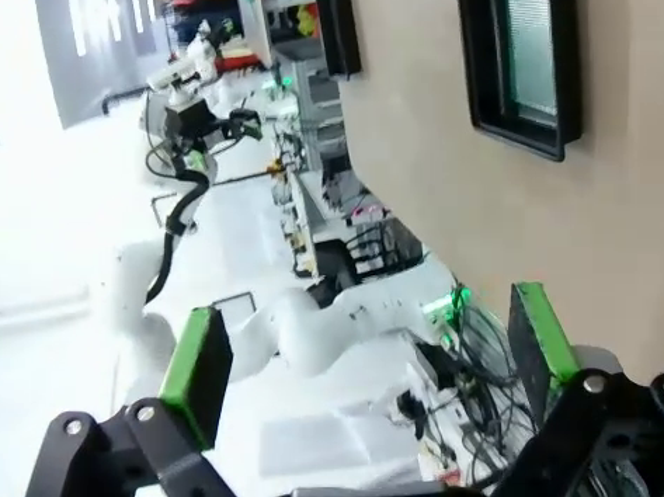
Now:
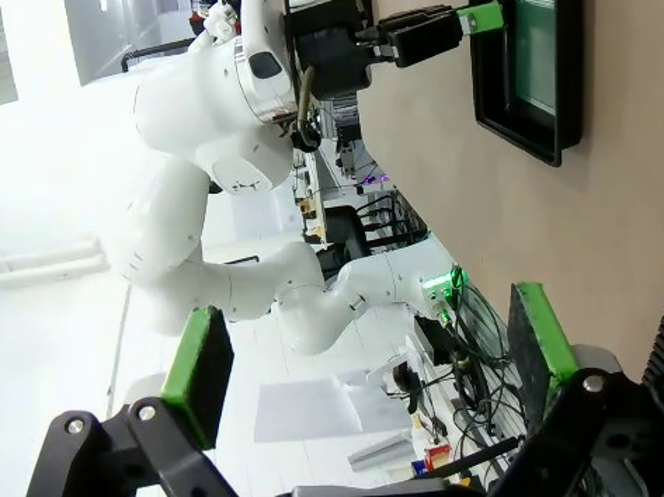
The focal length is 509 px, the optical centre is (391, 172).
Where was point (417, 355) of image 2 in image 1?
[421, 382]
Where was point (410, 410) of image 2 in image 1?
[417, 437]
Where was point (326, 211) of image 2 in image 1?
[315, 245]
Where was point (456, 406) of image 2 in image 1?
[465, 430]
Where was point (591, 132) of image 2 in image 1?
[593, 129]
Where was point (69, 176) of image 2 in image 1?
[55, 222]
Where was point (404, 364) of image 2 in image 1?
[408, 392]
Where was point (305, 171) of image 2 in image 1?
[292, 206]
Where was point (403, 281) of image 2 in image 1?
[402, 306]
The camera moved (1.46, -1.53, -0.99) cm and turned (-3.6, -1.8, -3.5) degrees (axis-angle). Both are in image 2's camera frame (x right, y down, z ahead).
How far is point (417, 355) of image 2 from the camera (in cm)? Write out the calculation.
In image 1: (421, 382)
Lens distortion: too large to triangulate
Estimated depth ≈ 134.0 cm
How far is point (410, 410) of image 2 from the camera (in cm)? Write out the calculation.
In image 1: (417, 437)
Lens distortion: too large to triangulate
Estimated depth ≈ 130.4 cm
